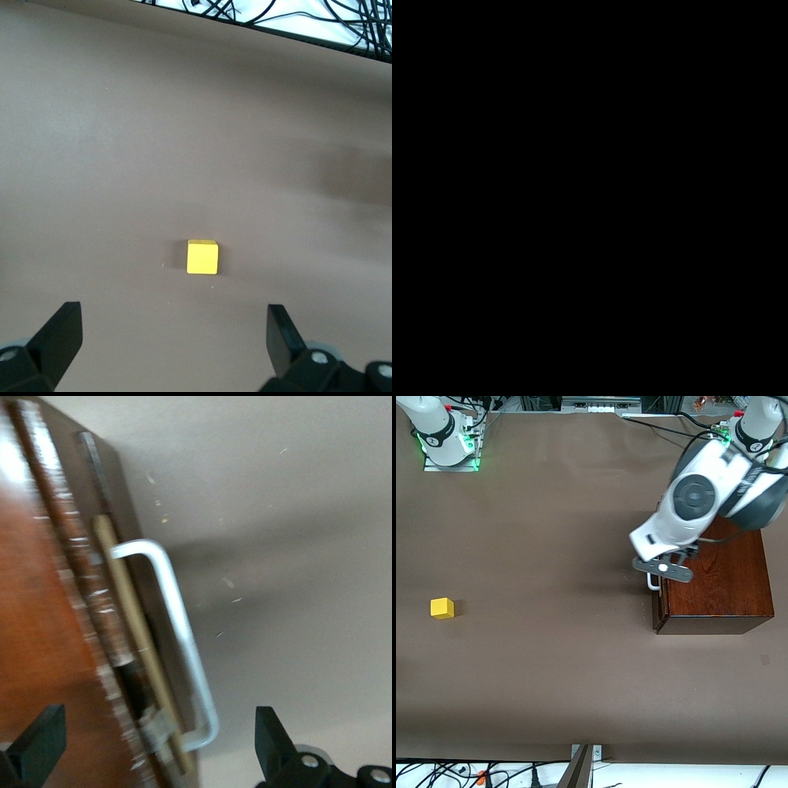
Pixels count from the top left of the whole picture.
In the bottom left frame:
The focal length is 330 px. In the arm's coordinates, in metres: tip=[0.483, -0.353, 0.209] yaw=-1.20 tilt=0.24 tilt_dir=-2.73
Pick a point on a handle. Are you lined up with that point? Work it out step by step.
Handle: pixel (180, 629)
Going straight down, the gripper lands at: (169, 582)
Offset right in the image ≈ 0.012 m
Offset up in the image ≈ 0.011 m, ignoring height (the point only appears below the landing spot because of the viewpoint)
Image right, in the arm's axes = (cos(yaw), sin(yaw)) = (cos(-1.20), sin(-1.20)) = (0.362, -0.932)
Image up, in the arm's axes = (-sin(yaw), cos(yaw)) = (0.932, 0.362)
Move = offset right · image right + offset up · image up = 0.012 · (0.362, -0.932) + 0.011 · (0.932, 0.362) = (0.015, -0.007) m
Goal = tip + move = (0.483, -0.353) + (0.015, -0.007) = (0.498, -0.360) m
Distance to move = √(0.015² + (-0.007)²) = 0.017 m
Lined up (within 0.02 m)? 0.017 < 0.02, so yes
